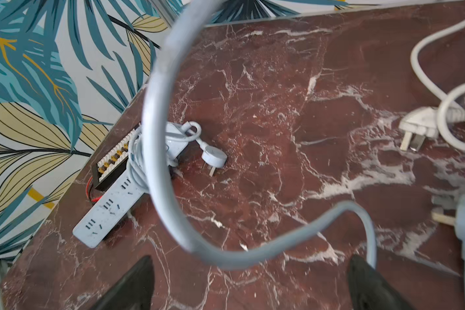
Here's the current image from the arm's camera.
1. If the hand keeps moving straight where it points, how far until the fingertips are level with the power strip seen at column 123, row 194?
about 218 mm
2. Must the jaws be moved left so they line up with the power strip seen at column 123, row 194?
yes
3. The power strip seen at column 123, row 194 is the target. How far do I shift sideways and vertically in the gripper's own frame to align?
204 mm left; 144 mm down
